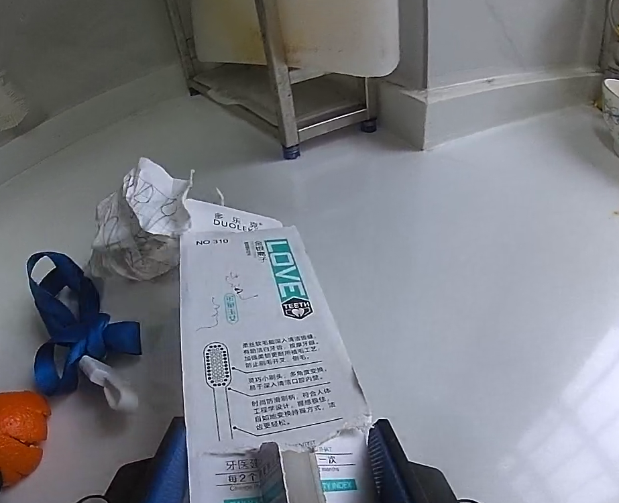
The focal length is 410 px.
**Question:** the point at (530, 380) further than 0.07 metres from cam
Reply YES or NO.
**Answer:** YES

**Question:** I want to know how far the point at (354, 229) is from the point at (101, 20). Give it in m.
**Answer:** approx. 0.343 metres

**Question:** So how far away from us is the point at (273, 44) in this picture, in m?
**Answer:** approx. 0.233 metres

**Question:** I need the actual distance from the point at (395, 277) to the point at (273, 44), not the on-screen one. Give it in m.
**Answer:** approx. 0.158 metres

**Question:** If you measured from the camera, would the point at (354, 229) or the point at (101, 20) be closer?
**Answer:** the point at (354, 229)

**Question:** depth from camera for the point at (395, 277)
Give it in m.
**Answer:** approx. 0.200 metres

